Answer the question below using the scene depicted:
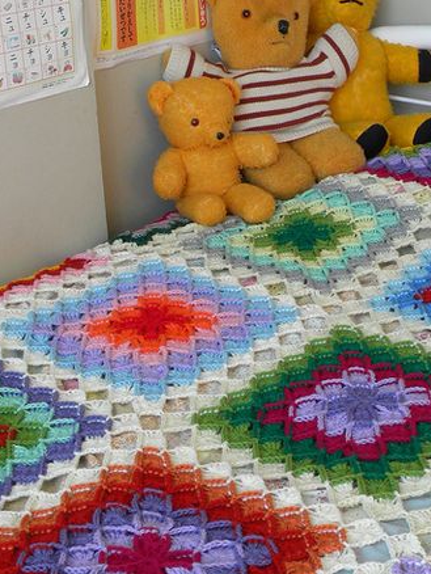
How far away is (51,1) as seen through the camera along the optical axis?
1780 mm

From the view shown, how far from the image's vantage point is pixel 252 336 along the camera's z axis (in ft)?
5.22

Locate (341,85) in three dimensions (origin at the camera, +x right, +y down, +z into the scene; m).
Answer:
(0.25, -0.39, 2.23)

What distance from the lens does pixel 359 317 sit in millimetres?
1643

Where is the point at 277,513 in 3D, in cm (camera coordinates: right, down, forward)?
(7, 25, 122)

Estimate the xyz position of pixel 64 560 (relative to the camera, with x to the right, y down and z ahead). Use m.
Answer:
(-0.15, 0.28, 1.15)

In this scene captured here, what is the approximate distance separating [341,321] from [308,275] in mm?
152

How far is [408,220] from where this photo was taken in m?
1.92

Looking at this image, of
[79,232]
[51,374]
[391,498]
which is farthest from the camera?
[79,232]

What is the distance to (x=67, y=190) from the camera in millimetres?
1882

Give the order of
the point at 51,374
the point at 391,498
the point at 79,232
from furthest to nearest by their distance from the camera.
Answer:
1. the point at 79,232
2. the point at 51,374
3. the point at 391,498

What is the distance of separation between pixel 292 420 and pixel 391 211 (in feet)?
2.18

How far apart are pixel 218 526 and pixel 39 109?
0.85 metres

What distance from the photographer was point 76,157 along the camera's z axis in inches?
74.3

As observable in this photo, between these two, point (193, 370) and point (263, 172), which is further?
point (263, 172)

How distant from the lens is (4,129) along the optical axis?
1752 millimetres

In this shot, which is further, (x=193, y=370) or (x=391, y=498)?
(x=193, y=370)

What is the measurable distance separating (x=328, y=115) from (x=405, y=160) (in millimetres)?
187

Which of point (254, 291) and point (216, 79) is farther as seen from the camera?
point (216, 79)

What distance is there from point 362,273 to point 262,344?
0.91ft

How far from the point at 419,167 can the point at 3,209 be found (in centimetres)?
78

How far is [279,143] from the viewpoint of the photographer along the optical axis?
6.90 feet

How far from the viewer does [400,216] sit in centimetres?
193
